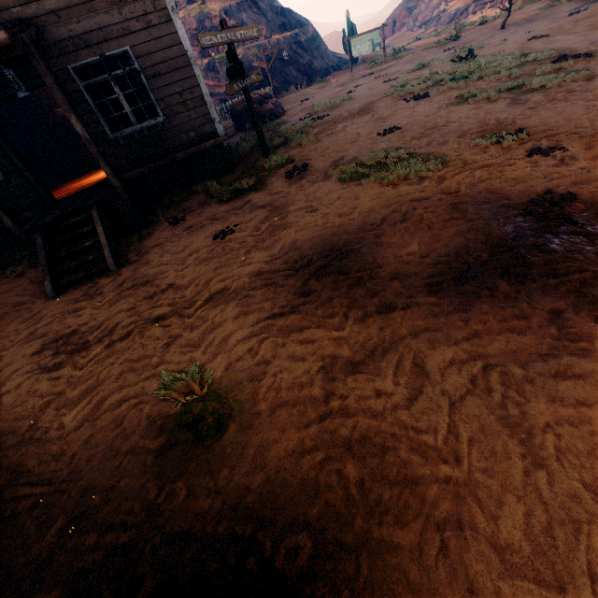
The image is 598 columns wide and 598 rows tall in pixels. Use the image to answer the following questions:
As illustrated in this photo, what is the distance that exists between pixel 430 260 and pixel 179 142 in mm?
7740

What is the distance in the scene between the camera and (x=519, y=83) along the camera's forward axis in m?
7.93

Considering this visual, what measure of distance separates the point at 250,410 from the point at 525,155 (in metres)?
5.68

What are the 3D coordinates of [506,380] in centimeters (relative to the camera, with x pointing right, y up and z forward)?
(150, -59, 215)

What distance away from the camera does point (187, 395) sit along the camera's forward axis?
2820 millimetres

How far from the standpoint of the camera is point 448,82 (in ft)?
33.3

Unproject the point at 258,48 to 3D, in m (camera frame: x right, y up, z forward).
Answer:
(-3.15, 19.46, 23.19)

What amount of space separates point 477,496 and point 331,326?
170cm

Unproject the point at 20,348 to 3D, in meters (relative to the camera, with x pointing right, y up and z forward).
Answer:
(-4.12, -0.74, 4.42)

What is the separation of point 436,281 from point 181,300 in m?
3.29

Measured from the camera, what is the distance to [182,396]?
2.80 metres

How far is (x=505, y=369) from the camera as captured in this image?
2.21 metres

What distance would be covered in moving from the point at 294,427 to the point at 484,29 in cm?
3038

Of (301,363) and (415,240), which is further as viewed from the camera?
(415,240)

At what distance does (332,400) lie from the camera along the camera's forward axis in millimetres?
2357

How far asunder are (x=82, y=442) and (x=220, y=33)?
9100 mm

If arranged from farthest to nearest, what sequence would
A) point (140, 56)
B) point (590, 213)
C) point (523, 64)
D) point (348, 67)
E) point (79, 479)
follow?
point (348, 67)
point (523, 64)
point (140, 56)
point (590, 213)
point (79, 479)

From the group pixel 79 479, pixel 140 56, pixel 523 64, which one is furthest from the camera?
pixel 523 64

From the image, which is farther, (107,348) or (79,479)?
(107,348)

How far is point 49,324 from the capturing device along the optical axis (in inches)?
189

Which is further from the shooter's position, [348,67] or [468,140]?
[348,67]

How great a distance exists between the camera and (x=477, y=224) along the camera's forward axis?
12.2 ft

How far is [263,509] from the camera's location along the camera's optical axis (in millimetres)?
1915
